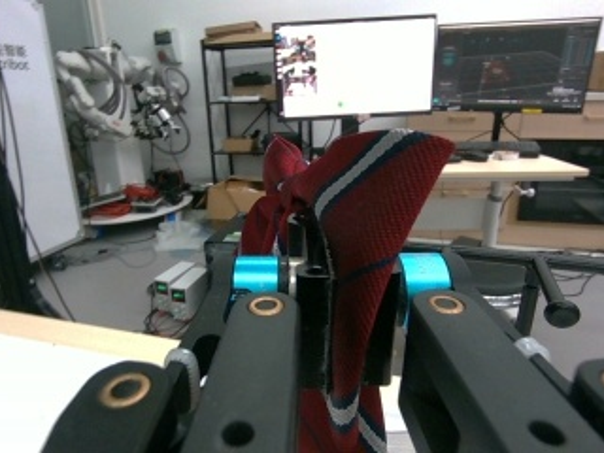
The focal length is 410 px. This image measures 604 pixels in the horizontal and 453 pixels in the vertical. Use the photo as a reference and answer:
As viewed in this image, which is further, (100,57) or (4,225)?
(100,57)

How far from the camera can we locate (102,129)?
2.489m

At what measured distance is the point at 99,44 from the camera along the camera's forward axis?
117.96 inches

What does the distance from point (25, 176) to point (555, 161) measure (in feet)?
7.458

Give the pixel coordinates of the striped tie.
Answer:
(369, 187)

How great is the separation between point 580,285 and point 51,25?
11.112 ft

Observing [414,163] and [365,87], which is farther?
[365,87]

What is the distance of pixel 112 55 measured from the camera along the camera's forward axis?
8.498 ft

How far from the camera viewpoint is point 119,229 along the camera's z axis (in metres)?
2.748

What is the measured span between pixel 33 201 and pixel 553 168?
2.243 meters

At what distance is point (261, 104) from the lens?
121.67 inches

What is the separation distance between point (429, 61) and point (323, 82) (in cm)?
40.2

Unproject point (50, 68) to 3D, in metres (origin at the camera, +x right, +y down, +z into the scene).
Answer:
(-1.263, -0.790, 1.993)

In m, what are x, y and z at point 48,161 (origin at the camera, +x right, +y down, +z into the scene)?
(-1.303, -0.334, 2.046)

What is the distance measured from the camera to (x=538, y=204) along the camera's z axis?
228.4 centimetres

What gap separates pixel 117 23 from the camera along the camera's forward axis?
9.909ft

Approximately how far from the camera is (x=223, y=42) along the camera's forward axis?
265.2 cm

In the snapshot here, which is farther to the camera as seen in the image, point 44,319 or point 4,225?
point 4,225
